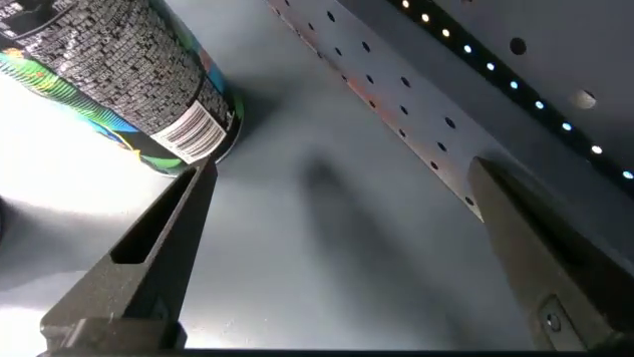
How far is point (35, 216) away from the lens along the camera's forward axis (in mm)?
187

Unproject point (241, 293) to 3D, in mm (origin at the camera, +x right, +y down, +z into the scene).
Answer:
(-36, 55, 157)

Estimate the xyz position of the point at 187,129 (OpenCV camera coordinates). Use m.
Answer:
(-0.058, -0.022, 0.147)

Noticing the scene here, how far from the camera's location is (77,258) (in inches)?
6.85

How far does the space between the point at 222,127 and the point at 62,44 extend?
0.259 ft

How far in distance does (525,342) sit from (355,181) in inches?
3.93

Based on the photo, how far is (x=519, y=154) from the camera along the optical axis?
0.101m

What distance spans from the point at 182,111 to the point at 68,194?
109 mm

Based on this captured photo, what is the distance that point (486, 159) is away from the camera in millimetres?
112

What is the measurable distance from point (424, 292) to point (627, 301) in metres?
0.085

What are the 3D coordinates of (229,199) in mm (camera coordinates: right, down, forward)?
(-47, 11, 173)

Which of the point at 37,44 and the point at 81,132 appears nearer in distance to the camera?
the point at 37,44

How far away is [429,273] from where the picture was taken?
0.148 meters

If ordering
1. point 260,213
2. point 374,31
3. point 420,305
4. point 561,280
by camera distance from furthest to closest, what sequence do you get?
point 260,213 > point 420,305 > point 374,31 > point 561,280

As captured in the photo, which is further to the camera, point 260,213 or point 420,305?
point 260,213

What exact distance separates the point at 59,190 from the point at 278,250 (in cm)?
13.9

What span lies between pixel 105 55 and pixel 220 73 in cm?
6.4

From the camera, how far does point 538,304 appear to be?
0.272ft

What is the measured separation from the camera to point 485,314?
140mm

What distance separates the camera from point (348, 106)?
0.596 feet

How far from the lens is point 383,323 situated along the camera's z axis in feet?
0.474

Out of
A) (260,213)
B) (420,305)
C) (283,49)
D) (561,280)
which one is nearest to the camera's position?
(561,280)

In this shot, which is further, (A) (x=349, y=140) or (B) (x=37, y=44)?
(A) (x=349, y=140)
